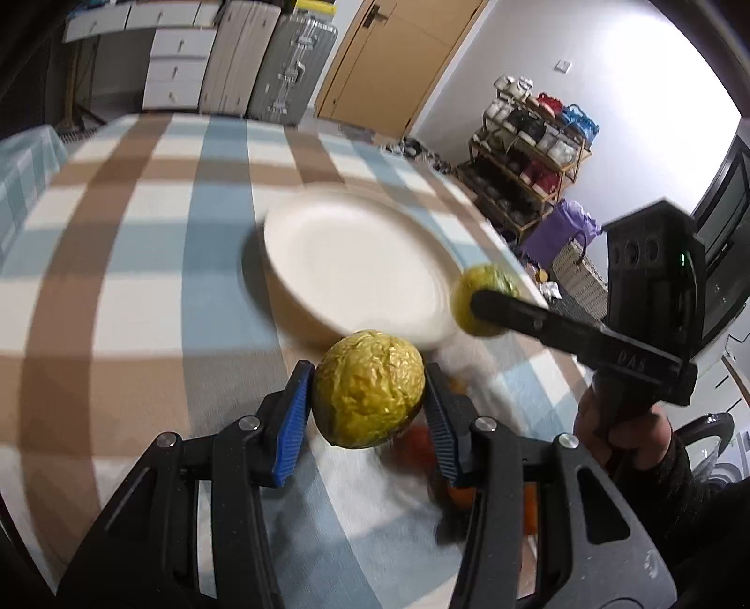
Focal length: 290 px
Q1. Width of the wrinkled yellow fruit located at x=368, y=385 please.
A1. ~1.7 inches

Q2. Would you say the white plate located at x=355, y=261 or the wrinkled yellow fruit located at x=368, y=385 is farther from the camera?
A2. the white plate

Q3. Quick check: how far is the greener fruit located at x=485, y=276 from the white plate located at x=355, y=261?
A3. ~4.9 inches

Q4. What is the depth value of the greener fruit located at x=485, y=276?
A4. ~6.7 inches

